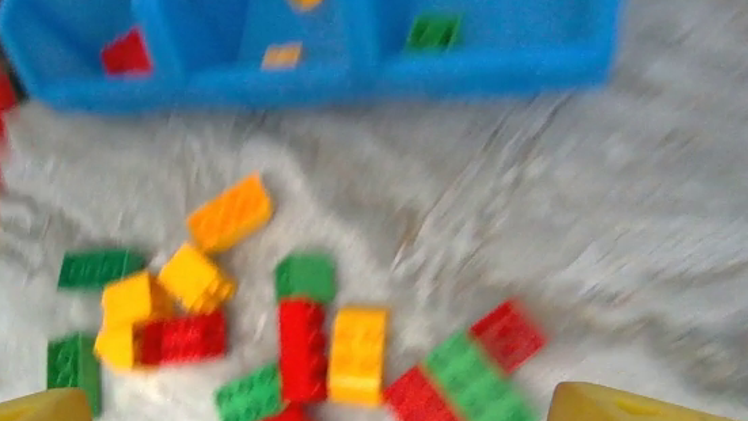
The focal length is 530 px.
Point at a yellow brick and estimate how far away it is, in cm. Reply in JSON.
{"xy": [242, 209], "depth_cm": 39.3}
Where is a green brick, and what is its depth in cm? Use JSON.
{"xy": [73, 365], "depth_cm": 39.4}
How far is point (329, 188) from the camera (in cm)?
40.1
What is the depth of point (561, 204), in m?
0.341
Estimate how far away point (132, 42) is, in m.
0.487
